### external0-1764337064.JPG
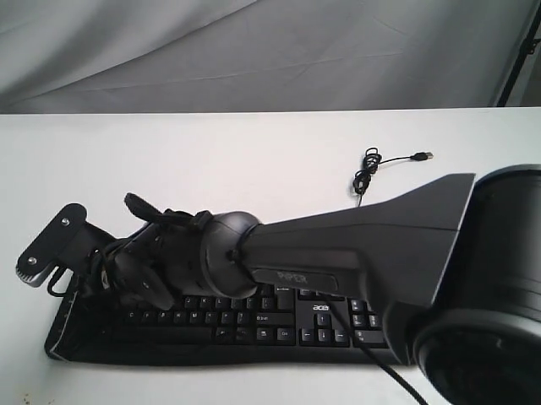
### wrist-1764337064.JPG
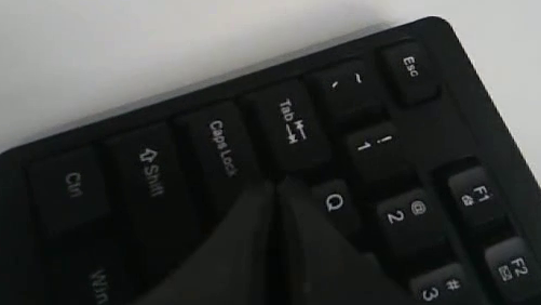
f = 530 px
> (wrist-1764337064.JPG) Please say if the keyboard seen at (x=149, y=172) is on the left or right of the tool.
Left.
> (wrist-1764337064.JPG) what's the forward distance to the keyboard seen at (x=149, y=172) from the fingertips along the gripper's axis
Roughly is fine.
2 cm.
